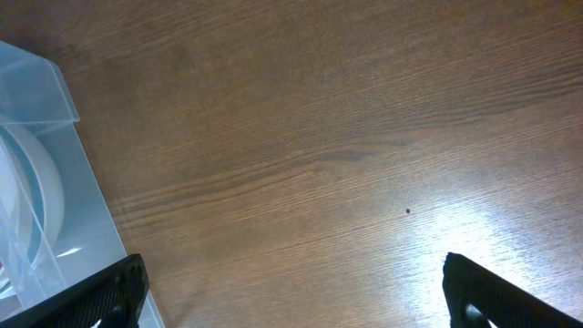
<question>Is the container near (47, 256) on the left or right of the gripper as seen in the photo?</question>
<answer>left</answer>
<question>Tool tip moves 10 inches along its heading. Still short of the container afterwards? Answer yes or no.</question>
<answer>no</answer>
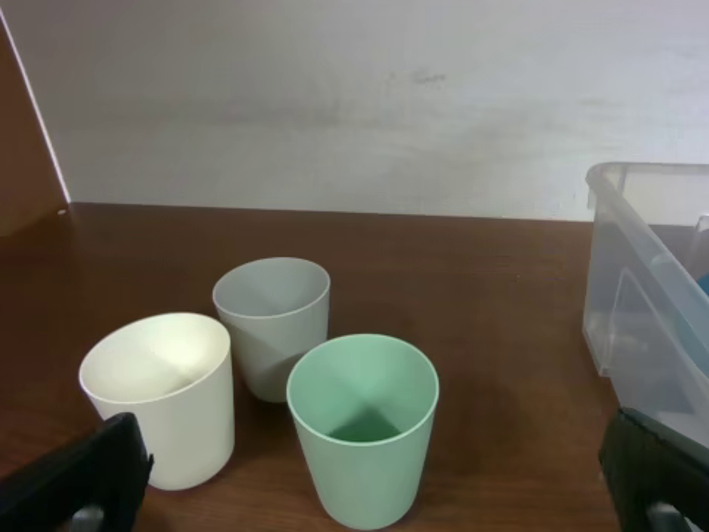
<question>Is the container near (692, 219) on the left or right of the gripper as seen in the photo?</question>
<answer>right</answer>
<question>Tool tip moves 11 inches along its heading. Still short of the green cup afterwards? Answer yes or no.</question>
<answer>no</answer>
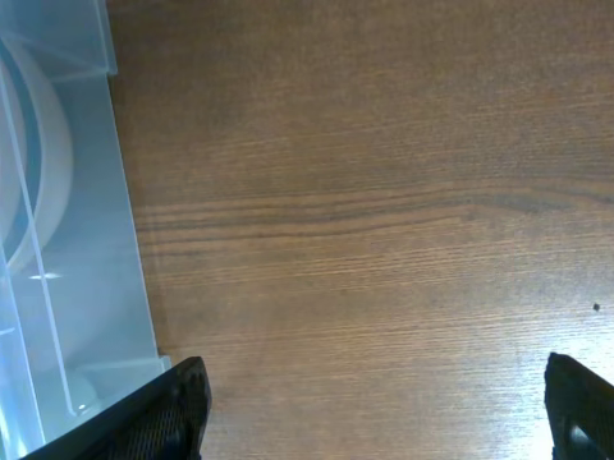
<question>Is the container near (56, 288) on the left or right of the gripper as seen in the photo?</question>
<answer>left</answer>
<question>Tool tip moves 3 inches along its heading. Still short of the container afterwards? Answer yes or no.</question>
<answer>yes</answer>
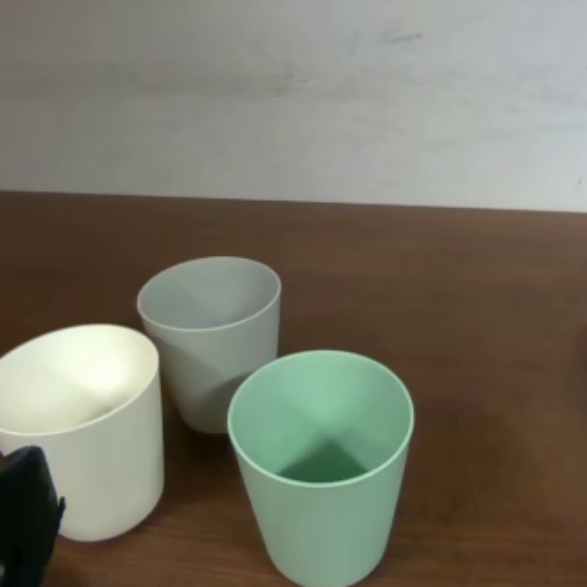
<question>Tool tip moves 4 inches along its heading. Still short of the green cup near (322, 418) afterwards? Answer yes or no.</question>
<answer>yes</answer>
